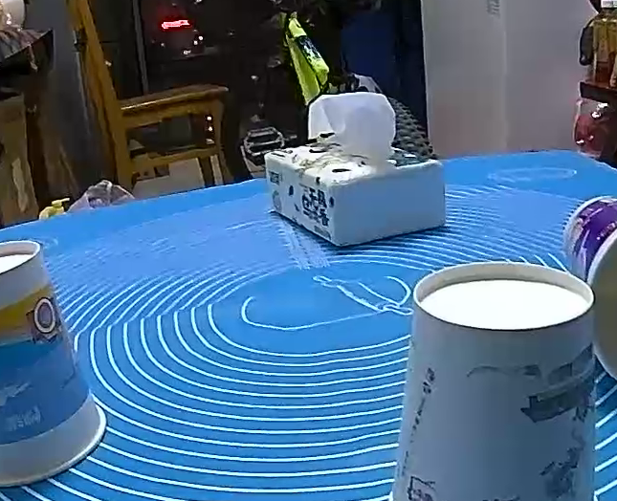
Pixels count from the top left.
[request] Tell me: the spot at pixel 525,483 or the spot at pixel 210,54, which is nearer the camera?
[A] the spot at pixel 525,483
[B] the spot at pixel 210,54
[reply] A
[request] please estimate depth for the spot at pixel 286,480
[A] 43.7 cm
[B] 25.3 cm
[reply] B
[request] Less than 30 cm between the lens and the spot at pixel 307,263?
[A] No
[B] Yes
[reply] A
